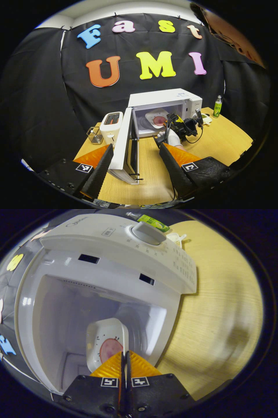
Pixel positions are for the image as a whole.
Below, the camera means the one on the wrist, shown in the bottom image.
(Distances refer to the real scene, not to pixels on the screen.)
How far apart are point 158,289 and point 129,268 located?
53 millimetres

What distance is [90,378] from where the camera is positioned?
0.170 ft

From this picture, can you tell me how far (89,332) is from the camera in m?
0.209

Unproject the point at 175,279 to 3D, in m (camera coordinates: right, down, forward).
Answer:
(0.054, -0.053, 0.116)

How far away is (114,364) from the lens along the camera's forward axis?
0.093 m

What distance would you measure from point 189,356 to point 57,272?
231 mm

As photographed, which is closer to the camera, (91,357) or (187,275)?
(187,275)

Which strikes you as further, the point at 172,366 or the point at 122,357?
the point at 172,366

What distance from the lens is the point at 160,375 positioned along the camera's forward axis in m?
0.066

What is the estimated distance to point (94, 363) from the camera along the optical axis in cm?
17.8

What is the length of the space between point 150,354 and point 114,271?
0.509 feet

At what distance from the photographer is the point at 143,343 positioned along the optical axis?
0.558 feet

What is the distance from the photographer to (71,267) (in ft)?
0.223

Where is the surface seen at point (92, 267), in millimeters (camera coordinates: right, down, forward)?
(-49, -59, 81)

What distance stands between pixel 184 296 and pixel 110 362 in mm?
185

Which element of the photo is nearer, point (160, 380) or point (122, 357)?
point (160, 380)

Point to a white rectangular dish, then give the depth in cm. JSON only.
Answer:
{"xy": [106, 341], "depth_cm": 18.3}

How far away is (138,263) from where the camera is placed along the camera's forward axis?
0.094m
